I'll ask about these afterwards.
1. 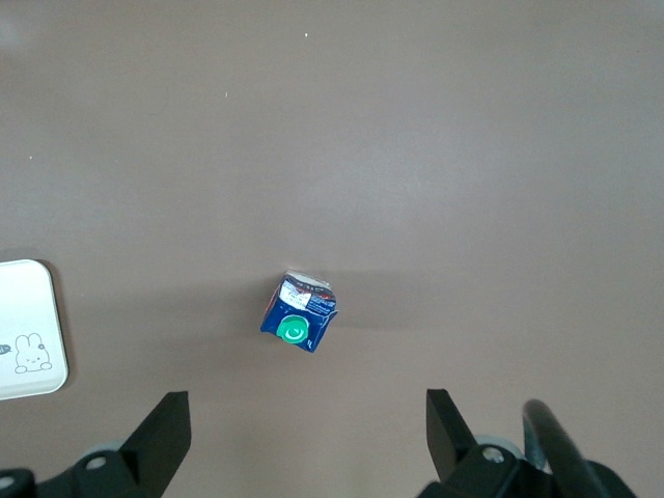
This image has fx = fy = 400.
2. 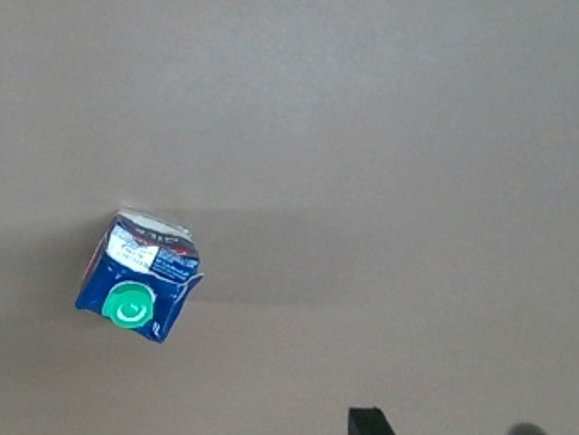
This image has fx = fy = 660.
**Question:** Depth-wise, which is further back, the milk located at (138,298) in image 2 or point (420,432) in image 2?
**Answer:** point (420,432) in image 2

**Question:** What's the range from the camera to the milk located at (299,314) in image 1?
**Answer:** 45.3cm

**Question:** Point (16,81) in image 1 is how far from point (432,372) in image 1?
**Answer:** 81.3cm

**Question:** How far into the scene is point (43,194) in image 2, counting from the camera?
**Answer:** 62.2cm

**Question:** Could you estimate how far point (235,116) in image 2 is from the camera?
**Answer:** 64.1cm

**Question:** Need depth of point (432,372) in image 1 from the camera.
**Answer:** 66.9cm

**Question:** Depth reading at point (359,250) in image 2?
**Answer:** 67.8cm

